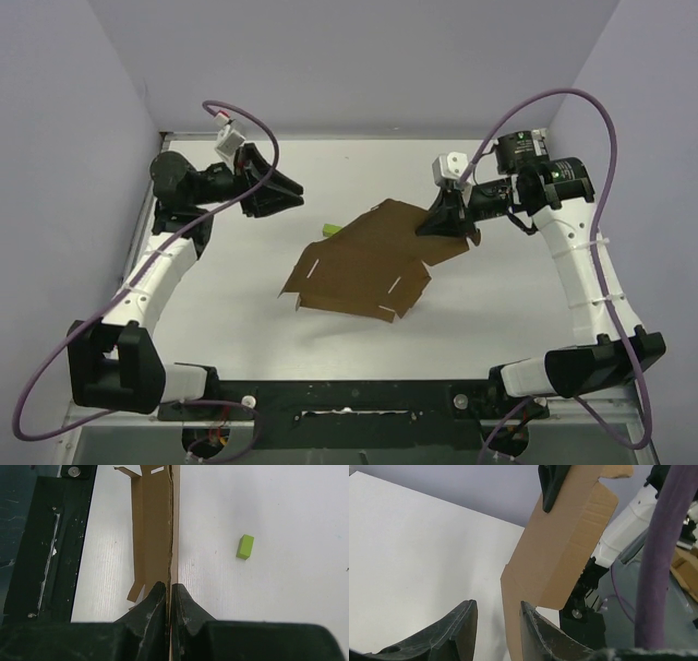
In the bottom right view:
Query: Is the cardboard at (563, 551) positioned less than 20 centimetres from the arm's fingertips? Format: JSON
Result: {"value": true}
